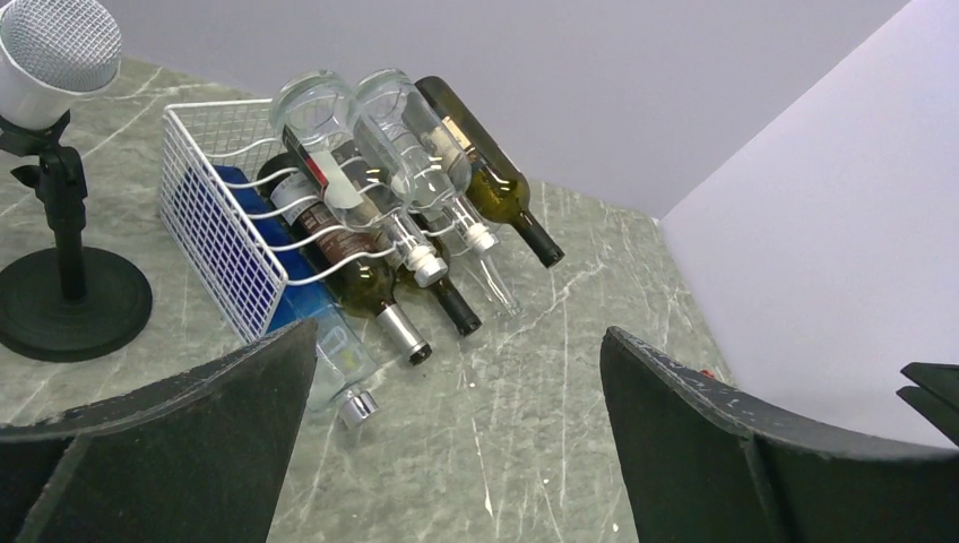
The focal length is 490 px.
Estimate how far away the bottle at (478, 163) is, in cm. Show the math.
Physical size ≈ 29.3 cm
Opposite edges: (417, 81), (554, 264)
Apparent size = √((554 − 417)² + (264 − 81)²) = 229 px
Depth = focal length × physical size / apparent size = 490 × 29.3 / 229 = 62.7 cm
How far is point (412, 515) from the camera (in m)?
0.480
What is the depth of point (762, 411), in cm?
8.6
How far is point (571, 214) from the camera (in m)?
0.974
